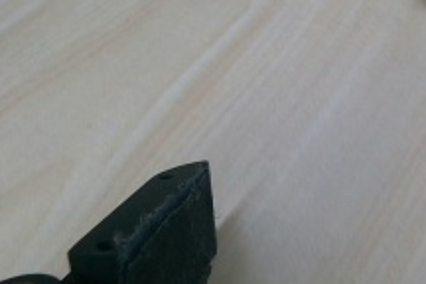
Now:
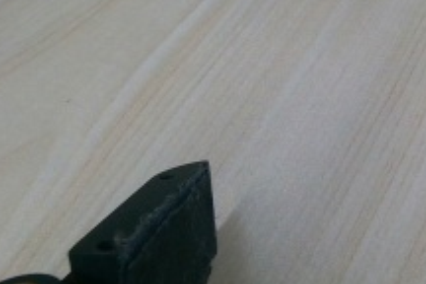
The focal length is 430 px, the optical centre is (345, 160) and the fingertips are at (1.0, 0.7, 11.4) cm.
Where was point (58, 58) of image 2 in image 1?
[82, 79]
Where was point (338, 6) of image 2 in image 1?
[373, 38]
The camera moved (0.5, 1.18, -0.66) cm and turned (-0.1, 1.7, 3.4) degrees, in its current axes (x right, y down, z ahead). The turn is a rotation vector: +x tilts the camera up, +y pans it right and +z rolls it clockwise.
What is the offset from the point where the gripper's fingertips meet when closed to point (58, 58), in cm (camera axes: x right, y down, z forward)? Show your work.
In image 1: (82, 79)
Lens distortion: small
Without the rotation = (82, 79) rotated by (0.1, -1.7, -3.4) degrees = (60, 93)
Shift in y = 93 - 58 = 35 px
Pixels from centre = 93 - 160 = -67 px
Depth = (focal length * move down - pixels from centre * move ahead) / shift = (430 * 1.18 - (-67) * (-0.66)) / 35 = (507.4 - 44.22) / 35 = 463.18 / 35 = 13.2 cm
Right of the camera = (x - centre x) * depth / focal length = (58 - 345) * 13.2 / 430 = -8.8 cm
Down from the camera = (y - centre y) * depth / focal length = (58 - 160) * 13.2 / 430 = -3.1 cm
From the fingertips = (right, down, depth) - fingertips = (-8.8, -3.1, 13.2) - (1.0, 0.7, 11.4) = (-9.8, -3.8, 1.8) cm
Between the fingers? no
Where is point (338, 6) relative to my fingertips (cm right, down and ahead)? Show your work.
In image 1: (373, 38)
Lens distortion: small
Without the rotation = (373, 38) rotated by (0.1, -1.7, -3.4) degrees = (353, 36)
Shift in y = 36 - 6 = 30 px
Pixels from centre = 36 - 160 = -124 px
Depth = (focal length * move down - pixels from centre * move ahead) / shift = (430 * 1.18 - (-124) * (-0.66)) / 30 = (507.4 - 81.84) / 30 = 425.56 / 30 = 14.2 cm
Right of the camera = (x - centre x) * depth / focal length = (338 - 345) * 14.2 / 430 = -0.2 cm
Down from the camera = (y - centre y) * depth / focal length = (6 - 160) * 14.2 / 430 = -5.1 cm
From the fingertips = (right, down, depth) - fingertips = (-0.2, -5.1, 14.2) - (1.0, 0.7, 11.4) = (-1.2, -5.8, 2.8) cm
Between the fingers? no
